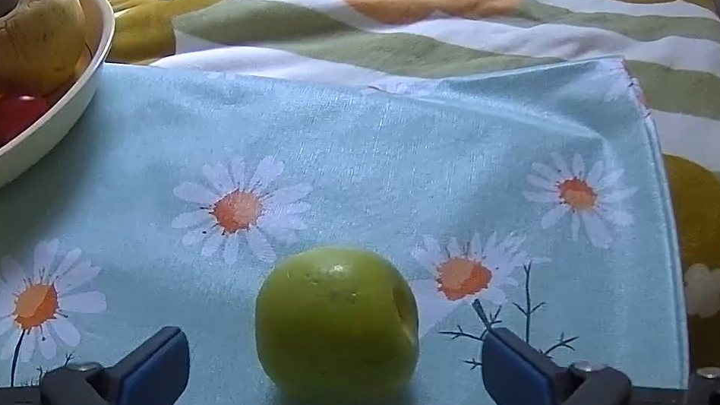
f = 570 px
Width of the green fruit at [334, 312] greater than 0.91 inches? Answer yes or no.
yes
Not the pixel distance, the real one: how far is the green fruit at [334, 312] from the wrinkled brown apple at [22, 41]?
They're about 8 inches apart.
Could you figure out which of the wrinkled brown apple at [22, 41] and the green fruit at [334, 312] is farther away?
The wrinkled brown apple, it's more distant.
